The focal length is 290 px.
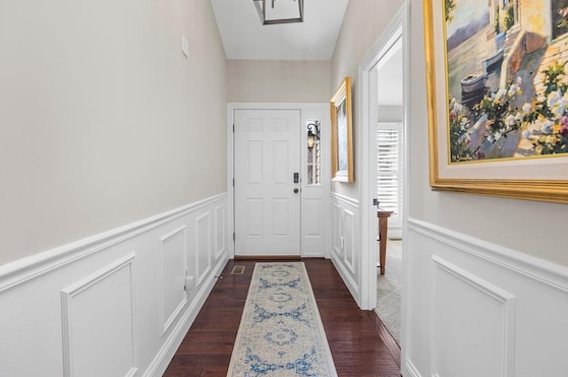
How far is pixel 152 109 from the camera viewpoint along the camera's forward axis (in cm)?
151

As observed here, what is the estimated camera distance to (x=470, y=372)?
1.06m

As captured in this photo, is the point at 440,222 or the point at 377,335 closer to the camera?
the point at 440,222

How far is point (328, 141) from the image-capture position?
12.3ft

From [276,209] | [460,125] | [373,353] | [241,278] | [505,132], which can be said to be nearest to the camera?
[505,132]

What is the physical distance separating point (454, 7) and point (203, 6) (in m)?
2.22

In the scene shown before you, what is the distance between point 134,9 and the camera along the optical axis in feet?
4.30

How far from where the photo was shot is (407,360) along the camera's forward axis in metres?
1.56

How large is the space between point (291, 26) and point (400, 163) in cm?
297

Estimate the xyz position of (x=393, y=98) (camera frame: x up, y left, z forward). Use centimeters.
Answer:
(151, -182, 479)

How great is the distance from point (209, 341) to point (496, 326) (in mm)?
1650

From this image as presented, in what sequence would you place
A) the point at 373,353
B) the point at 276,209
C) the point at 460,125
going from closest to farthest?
1. the point at 460,125
2. the point at 373,353
3. the point at 276,209

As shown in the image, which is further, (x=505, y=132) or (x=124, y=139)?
(x=124, y=139)

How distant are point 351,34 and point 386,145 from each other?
2720mm

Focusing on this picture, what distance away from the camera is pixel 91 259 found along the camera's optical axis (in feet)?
3.40

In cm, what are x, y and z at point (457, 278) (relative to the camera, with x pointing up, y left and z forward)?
(-34, -66, 112)

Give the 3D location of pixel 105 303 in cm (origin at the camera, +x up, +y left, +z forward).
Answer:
(-44, 69, 114)

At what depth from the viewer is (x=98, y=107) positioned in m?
1.06

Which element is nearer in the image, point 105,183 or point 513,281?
point 513,281

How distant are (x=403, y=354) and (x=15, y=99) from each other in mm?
1949

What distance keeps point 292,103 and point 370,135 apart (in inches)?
66.5

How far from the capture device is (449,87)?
1116 mm

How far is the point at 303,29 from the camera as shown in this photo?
128 inches
